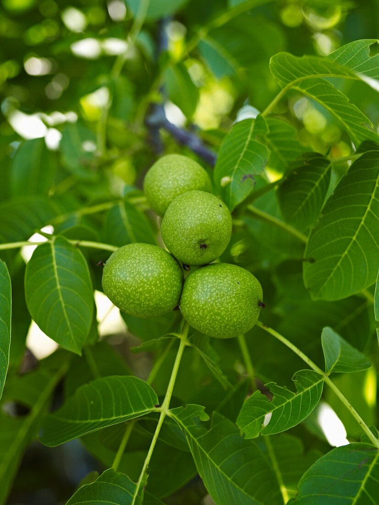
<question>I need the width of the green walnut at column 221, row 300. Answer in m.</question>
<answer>0.04 m</answer>
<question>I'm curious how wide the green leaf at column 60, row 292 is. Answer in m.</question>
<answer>Roughly 0.04 m.</answer>
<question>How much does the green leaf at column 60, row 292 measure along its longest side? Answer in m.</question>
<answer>I'd say 0.07 m.</answer>
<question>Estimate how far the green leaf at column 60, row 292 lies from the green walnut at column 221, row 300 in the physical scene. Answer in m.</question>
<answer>roughly 0.11 m</answer>
